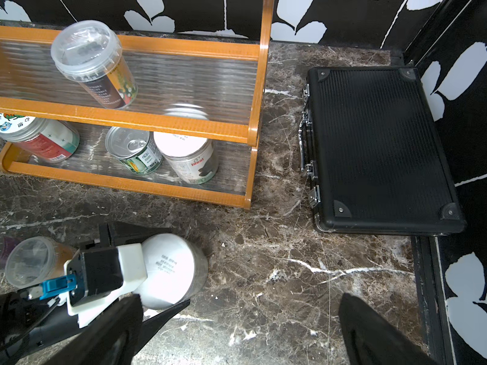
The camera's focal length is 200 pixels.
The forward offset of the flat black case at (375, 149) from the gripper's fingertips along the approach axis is 268 millimeters.
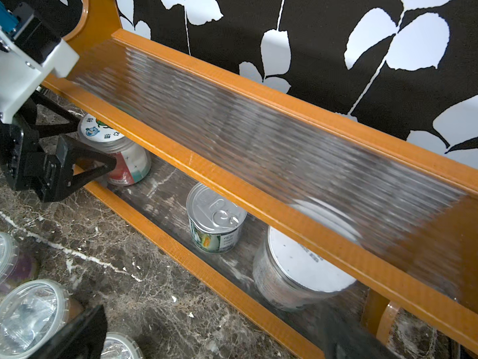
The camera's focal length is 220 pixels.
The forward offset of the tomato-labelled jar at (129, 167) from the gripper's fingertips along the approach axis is 247 millimeters.
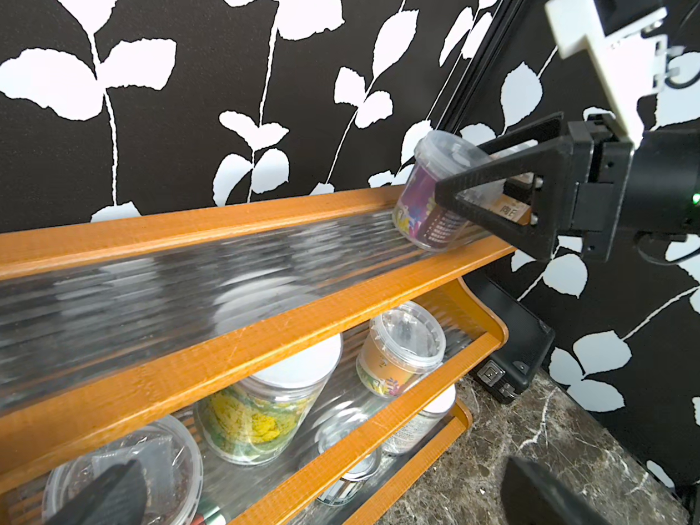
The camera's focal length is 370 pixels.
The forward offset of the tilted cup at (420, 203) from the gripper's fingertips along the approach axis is 212 millimeters.
